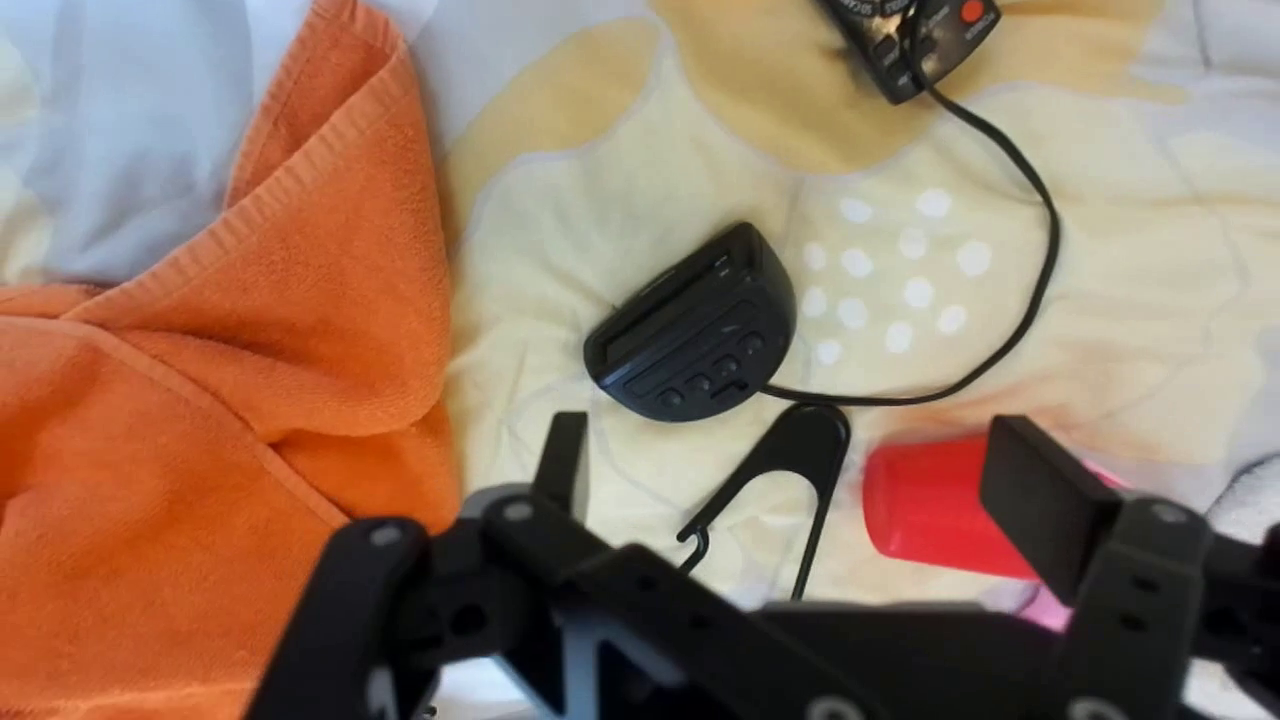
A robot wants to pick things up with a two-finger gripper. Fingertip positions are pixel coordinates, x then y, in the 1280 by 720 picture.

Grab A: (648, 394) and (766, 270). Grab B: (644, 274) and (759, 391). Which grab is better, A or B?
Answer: B

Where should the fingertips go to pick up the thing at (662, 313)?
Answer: [[628, 280], [764, 391]]

